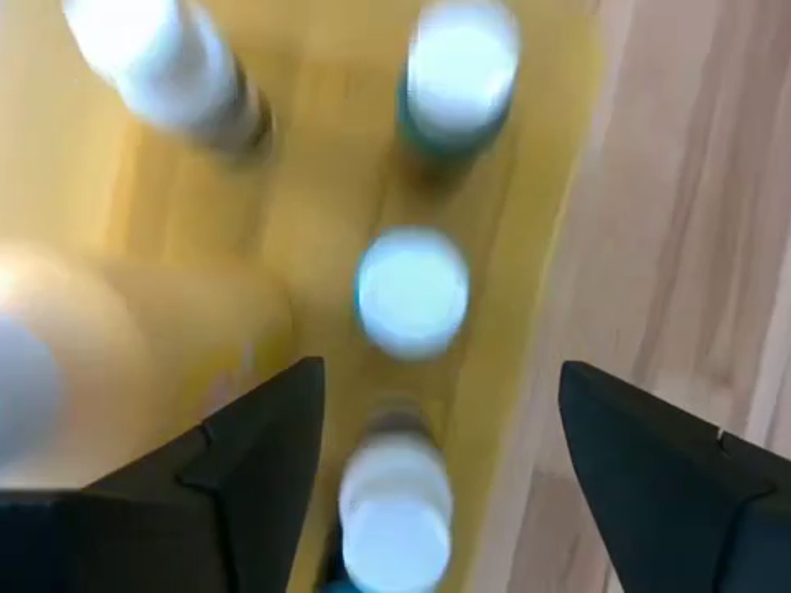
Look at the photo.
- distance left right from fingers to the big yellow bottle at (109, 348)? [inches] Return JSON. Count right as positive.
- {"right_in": -2.4}
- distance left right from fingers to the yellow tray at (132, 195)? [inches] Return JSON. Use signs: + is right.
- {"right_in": -4.9}
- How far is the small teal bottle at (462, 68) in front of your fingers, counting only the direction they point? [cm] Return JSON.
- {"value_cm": 4.2}
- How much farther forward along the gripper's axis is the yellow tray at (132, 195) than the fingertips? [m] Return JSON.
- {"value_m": 0.133}
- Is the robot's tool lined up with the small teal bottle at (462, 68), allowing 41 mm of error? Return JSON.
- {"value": false}
